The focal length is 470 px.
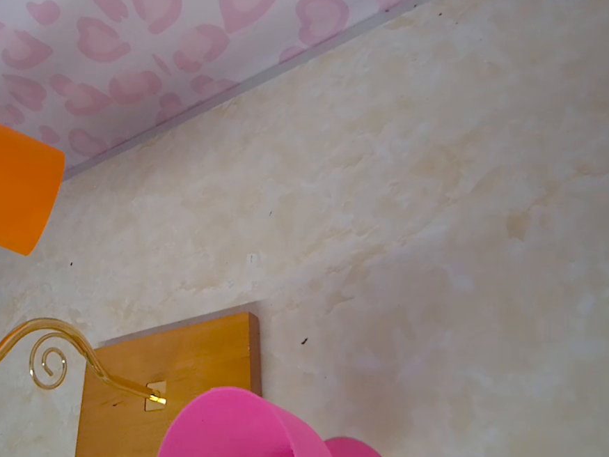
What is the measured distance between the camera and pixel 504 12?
0.467 m

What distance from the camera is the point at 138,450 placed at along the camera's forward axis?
0.398m

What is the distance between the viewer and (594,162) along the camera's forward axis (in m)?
0.381

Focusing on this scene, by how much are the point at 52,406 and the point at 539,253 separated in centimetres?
50.8

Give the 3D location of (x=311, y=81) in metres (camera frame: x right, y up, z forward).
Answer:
(0.000, 0.146, 0.533)

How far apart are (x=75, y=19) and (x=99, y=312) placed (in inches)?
12.73

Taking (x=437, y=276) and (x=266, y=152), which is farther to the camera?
(x=266, y=152)

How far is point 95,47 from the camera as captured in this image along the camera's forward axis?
1.798ft

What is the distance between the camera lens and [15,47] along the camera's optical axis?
53.4 centimetres

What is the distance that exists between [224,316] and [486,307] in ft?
0.688

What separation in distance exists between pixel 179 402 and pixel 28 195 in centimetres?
21.5

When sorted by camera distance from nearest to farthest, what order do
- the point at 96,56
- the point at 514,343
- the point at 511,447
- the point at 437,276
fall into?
the point at 511,447 → the point at 514,343 → the point at 437,276 → the point at 96,56

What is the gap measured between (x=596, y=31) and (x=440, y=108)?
0.112 metres

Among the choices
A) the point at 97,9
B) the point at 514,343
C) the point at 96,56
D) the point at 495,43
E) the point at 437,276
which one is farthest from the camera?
the point at 96,56

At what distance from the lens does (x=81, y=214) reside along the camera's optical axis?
62.6cm

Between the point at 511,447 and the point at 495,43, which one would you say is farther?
the point at 495,43

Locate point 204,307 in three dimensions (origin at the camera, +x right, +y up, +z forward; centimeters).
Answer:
(-10.5, -7.7, 46.4)

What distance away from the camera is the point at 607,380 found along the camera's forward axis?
12.57 inches

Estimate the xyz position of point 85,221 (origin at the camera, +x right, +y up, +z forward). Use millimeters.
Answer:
(-312, 9, 615)

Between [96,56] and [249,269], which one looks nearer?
[249,269]

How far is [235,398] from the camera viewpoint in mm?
232

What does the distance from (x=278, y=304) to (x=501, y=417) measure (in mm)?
188

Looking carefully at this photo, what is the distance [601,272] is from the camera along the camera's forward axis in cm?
34.7
